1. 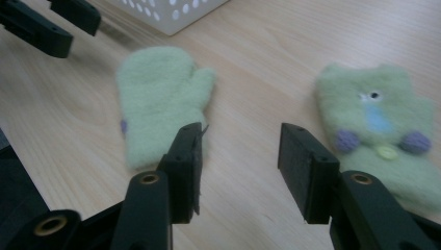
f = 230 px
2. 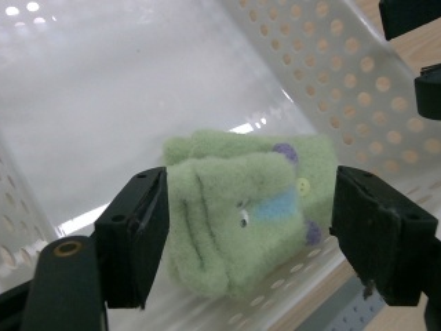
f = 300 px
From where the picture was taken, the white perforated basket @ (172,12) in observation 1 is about 9.2 in away.
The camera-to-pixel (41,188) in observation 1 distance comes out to 6.2 in.
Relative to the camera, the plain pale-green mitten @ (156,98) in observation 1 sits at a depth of 6.9 in.
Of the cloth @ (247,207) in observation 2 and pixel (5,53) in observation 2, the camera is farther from pixel (5,53) in observation 2.
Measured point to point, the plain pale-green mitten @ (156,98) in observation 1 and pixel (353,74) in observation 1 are 6.1 in apart.
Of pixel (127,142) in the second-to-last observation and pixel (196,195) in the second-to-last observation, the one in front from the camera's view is pixel (196,195) in the second-to-last observation.
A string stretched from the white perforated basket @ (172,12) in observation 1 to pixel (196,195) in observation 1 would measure 8.5 in.
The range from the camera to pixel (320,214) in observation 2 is 6.8 in.
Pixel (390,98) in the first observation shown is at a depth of 6.5 in.
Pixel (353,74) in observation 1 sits 7.0 in from the camera.
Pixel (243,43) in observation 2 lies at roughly 9.7 in from the camera.
